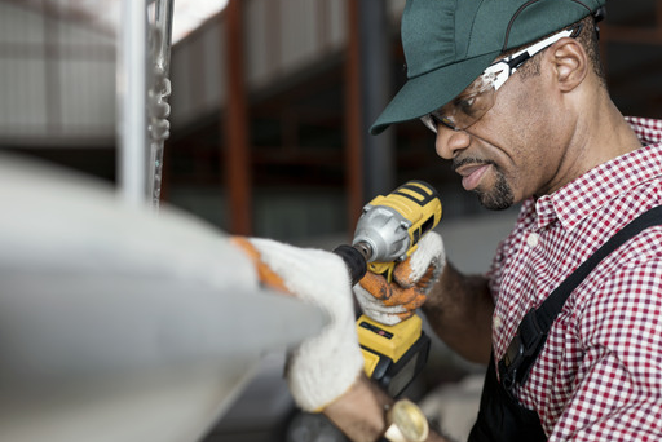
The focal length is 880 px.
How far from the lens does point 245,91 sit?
42.9 feet

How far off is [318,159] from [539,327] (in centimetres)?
1411

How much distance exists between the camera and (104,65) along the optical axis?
17744 millimetres

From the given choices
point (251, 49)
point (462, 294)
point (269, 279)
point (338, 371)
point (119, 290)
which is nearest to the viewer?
point (119, 290)

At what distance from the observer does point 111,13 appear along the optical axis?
18089mm

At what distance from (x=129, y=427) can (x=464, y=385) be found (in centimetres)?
366

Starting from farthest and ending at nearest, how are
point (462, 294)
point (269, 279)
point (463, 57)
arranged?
point (462, 294) → point (463, 57) → point (269, 279)

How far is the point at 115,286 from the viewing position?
0.56 meters

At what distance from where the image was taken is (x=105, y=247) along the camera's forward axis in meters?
0.59

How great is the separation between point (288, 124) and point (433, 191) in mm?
12461

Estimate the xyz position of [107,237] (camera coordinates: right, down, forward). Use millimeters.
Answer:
(-149, 11, 593)

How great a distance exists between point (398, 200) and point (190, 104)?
14738mm

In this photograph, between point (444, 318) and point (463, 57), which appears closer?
point (463, 57)

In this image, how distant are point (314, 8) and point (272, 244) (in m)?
10.5

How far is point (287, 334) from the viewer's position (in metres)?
0.75

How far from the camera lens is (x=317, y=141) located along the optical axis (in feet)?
58.6

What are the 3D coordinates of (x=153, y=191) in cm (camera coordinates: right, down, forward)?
(-24, -4, 119)

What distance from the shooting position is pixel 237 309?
25.8 inches

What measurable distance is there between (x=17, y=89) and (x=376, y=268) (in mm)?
16886

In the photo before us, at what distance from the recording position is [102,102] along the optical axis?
17.3 metres

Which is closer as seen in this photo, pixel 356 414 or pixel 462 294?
pixel 356 414

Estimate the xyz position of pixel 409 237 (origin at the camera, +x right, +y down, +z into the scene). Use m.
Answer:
(0.13, 0.03, 1.45)
